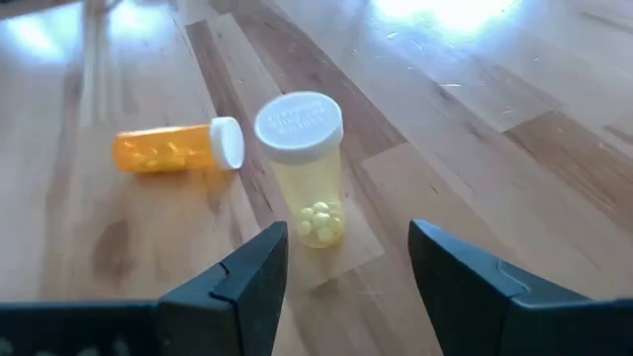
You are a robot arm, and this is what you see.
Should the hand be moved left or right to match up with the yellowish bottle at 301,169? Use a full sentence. The yellowish bottle at 301,169 is positioned to the gripper's left.
